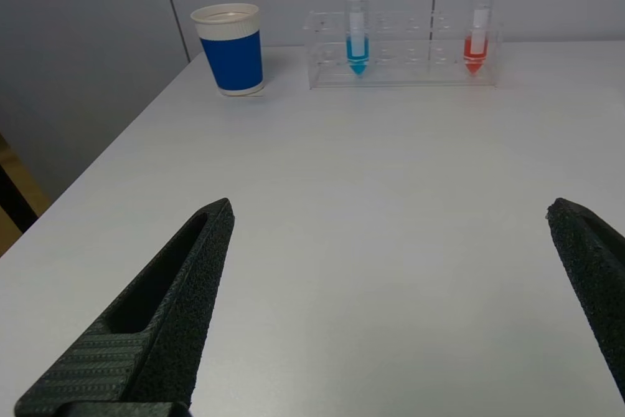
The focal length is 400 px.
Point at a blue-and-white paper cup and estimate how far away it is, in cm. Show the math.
Pixel: (226, 22)
Opposite edges: (205, 51), (261, 47)
Size in the image = √((261 - 205)² + (51 - 47)²) = 56 px
Physical size ≈ 6.5 cm
Depth = focal length × physical size / size in the image = 400 × 6.5 / 56 = 46.4 cm
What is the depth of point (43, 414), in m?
0.061
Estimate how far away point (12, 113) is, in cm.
76.3
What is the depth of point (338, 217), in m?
0.323
